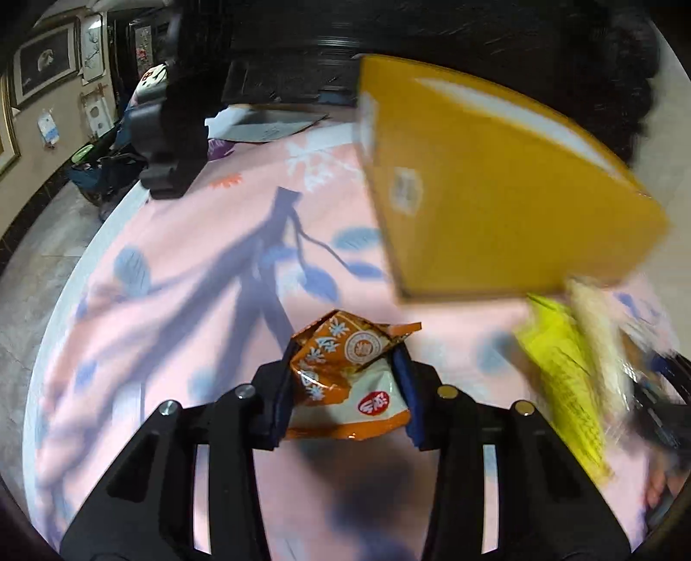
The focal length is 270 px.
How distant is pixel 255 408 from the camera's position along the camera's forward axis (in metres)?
0.07

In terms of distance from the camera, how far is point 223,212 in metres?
0.19

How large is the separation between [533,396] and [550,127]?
364mm

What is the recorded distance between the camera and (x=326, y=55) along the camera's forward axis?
266mm

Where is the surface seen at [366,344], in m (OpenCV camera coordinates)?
(0.008, 0.027, 0.101)

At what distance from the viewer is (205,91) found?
0.701ft

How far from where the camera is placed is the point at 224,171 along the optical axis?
0.795ft

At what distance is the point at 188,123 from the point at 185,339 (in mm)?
209

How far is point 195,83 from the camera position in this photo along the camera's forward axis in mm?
189

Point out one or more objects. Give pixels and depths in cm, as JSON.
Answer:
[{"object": "orange-and-white snack packet", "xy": [345, 380], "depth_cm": 9.4}]

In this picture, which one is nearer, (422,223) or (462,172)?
(462,172)

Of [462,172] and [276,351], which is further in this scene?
[276,351]

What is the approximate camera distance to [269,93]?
0.886 feet

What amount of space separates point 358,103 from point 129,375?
0.33 metres

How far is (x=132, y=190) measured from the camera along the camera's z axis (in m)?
0.23

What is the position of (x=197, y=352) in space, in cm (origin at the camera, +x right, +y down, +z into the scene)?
(-8.4, 4.4, 12.9)

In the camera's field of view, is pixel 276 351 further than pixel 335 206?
No

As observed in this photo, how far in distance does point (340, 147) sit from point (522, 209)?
239 mm
